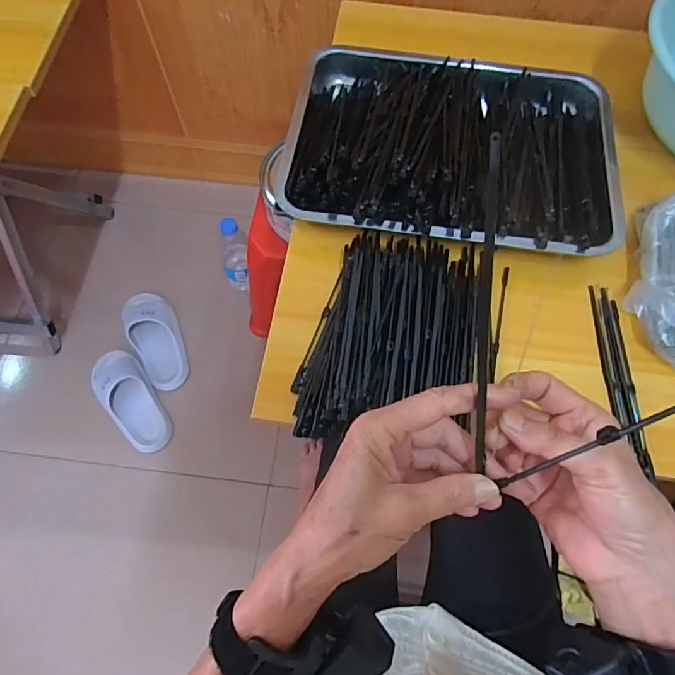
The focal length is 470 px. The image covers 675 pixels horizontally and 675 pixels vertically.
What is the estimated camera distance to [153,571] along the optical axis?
2.747 ft

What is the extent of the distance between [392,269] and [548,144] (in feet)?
0.746

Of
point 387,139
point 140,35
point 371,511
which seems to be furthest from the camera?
point 140,35

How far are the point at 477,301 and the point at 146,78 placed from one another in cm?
83.0

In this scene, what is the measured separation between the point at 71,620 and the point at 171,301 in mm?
617

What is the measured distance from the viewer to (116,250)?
1105 millimetres

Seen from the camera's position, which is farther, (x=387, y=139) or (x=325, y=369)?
(x=387, y=139)

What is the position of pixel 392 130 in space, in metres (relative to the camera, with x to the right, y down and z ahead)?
(0.057, -0.216, 0.485)

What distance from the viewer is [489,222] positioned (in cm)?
44.8

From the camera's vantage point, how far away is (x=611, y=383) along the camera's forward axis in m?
0.427

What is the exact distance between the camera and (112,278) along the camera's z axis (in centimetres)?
108.9

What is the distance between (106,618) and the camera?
0.797 meters

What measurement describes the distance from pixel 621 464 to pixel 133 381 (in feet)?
2.829

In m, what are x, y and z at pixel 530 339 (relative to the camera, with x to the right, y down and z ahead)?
(0.184, 0.002, 0.443)

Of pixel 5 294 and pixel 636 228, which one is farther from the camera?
pixel 5 294

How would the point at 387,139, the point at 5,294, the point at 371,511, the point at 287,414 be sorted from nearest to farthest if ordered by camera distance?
1. the point at 371,511
2. the point at 287,414
3. the point at 387,139
4. the point at 5,294

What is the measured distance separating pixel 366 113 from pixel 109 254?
0.829m

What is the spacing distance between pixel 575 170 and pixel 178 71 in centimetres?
75.3

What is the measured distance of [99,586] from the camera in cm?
81.5

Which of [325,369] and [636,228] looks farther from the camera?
[636,228]

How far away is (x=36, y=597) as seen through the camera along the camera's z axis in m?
0.805

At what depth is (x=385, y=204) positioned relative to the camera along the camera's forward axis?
44.9 cm

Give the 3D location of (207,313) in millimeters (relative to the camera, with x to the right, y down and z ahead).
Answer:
(-291, -54, 1043)
